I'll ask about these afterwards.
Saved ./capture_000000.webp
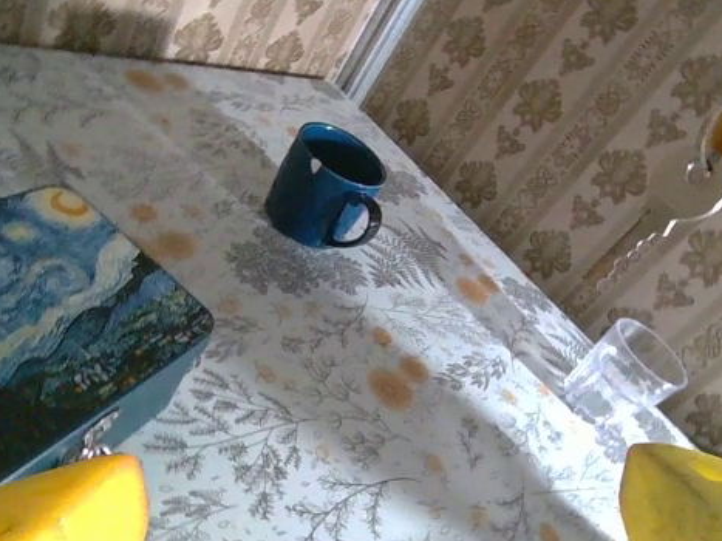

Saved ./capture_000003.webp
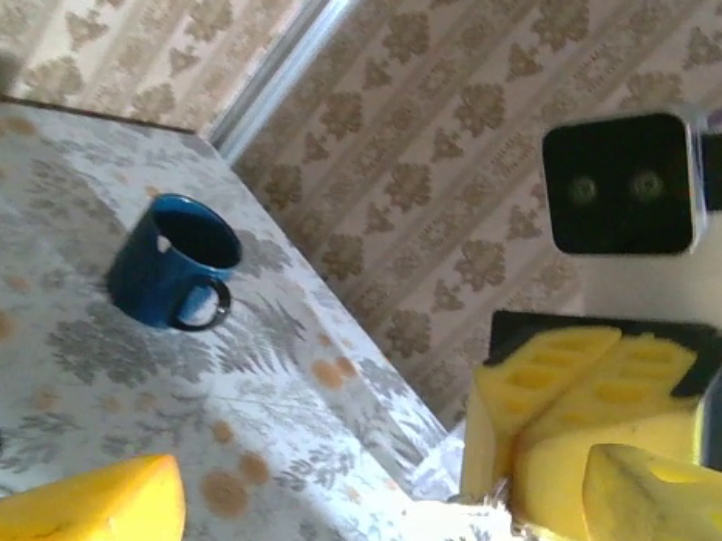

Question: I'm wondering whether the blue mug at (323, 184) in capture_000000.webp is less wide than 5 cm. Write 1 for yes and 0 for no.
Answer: 0

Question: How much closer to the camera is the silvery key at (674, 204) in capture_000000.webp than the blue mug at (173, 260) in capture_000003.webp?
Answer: 33.5 cm.

